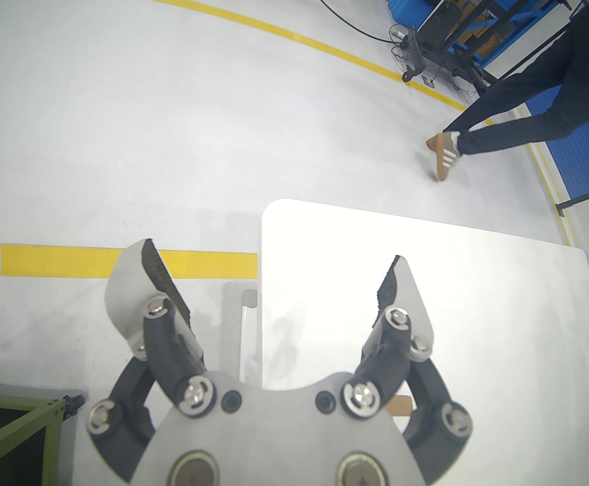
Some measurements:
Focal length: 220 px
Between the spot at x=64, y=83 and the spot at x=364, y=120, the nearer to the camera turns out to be the spot at x=64, y=83.
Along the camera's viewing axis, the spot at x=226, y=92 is 41.2 inches out.
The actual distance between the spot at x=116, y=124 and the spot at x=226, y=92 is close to 20.3 inches.
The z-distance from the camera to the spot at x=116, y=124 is 32.6 inches.
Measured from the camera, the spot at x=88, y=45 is 34.3 inches away.
